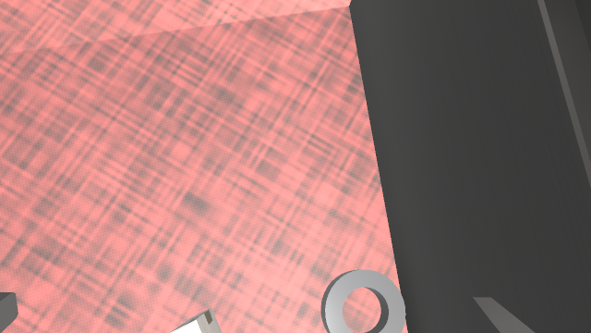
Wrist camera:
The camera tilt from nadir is 15 deg.
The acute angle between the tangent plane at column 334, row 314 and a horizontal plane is 0 deg.
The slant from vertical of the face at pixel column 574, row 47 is 90 deg.
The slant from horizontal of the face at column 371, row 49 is 90 deg.
